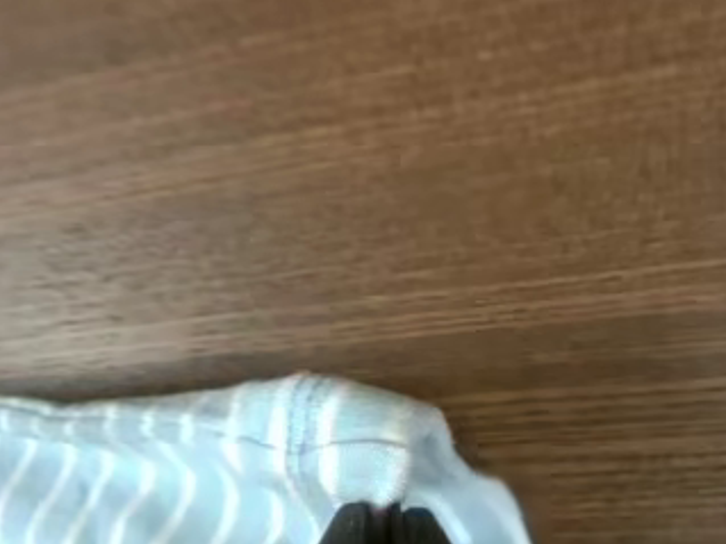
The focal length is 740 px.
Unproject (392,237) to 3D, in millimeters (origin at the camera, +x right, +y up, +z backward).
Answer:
(7, 8, -176)

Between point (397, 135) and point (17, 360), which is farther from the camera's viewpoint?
point (17, 360)

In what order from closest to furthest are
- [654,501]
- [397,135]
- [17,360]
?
[654,501] < [397,135] < [17,360]

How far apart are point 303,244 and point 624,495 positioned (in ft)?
0.305

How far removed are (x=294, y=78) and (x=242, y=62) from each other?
0.59 inches

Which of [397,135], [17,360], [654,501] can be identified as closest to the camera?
[654,501]

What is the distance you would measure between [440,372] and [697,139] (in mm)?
78

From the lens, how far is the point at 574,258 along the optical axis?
0.540ft

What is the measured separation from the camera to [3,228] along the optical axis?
0.664ft

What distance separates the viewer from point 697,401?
15.6 centimetres

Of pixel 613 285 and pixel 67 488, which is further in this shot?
pixel 67 488

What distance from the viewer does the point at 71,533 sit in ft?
0.606

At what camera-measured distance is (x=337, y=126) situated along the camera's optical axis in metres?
0.181

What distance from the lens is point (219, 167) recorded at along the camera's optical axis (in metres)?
0.188

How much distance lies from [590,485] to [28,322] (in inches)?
5.79

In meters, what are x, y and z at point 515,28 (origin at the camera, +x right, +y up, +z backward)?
(0.036, 0.057, -0.172)

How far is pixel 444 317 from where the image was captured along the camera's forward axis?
0.171 m

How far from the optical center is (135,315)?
0.625 feet

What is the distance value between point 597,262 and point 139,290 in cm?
11.3

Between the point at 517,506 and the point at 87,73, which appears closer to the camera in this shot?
the point at 517,506

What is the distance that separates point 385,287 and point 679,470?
7.6 centimetres

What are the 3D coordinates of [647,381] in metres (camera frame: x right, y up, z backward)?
(0.062, -0.024, -0.159)

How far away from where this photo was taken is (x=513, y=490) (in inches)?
6.44
